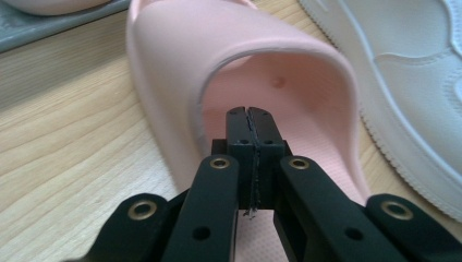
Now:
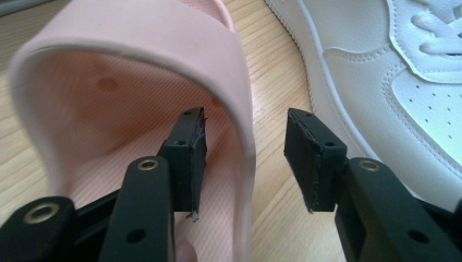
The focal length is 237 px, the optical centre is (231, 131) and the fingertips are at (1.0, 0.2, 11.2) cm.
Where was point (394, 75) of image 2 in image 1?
[457, 78]
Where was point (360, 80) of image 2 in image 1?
[418, 83]
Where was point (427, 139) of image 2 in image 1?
out of view
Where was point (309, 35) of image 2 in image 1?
[357, 42]
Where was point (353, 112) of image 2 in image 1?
[410, 115]
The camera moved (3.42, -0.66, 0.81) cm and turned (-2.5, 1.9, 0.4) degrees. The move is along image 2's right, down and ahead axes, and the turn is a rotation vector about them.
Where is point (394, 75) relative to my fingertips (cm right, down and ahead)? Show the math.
Match in image 1: (457, 78)
Lens distortion: small
Corrected for the turn = (457, 78) rotated by (2.5, -1.9, -0.4) degrees = (444, 67)
Parallax in x = 444 − 394 = 50 px
Pixels from centre = 444 − 231 = 213 px
Depth = (focal length × move right − pixels from centre × move ahead) / parallax = (237 × 3.42 − 213 × 0.81) / 50 = (810.54 − 172.53) / 50 = 638.01 / 50 = 12.8 cm
Right of the camera = (x − centre x) × depth / focal length = (394 − 231) × 12.8 / 237 = 8.8 cm
Down from the camera = (y − centre y) × depth / focal length = (75 − 131) × 12.8 / 237 = -3.0 cm
Offset = (right, down, depth) − fingertips = (8.8, -3.0, 12.8) − (1.0, 0.2, 11.2) = (7.8, -3.2, 1.6) cm
Between the fingers? no
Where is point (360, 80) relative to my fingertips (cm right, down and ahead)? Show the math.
Match in image 1: (418, 83)
Lens distortion: small
Corrected for the turn = (418, 83) rotated by (2.5, -1.9, -0.4) degrees = (407, 72)
Parallax in x = 407 − 360 = 47 px
Pixels from centre = 407 − 231 = 176 px
Depth = (focal length × move right − pixels from centre × move ahead) / parallax = (237 × 3.42 − 176 × 0.81) / 47 = (810.54 − 142.56) / 47 = 667.98 / 47 = 14.2 cm
Right of the camera = (x − centre x) × depth / focal length = (360 − 231) × 14.2 / 237 = 7.7 cm
Down from the camera = (y − centre y) × depth / focal length = (80 − 131) × 14.2 / 237 = -3.1 cm
Offset = (right, down, depth) − fingertips = (7.7, -3.1, 14.2) − (1.0, 0.2, 11.2) = (6.7, -3.3, 3.0) cm
Between the fingers? no
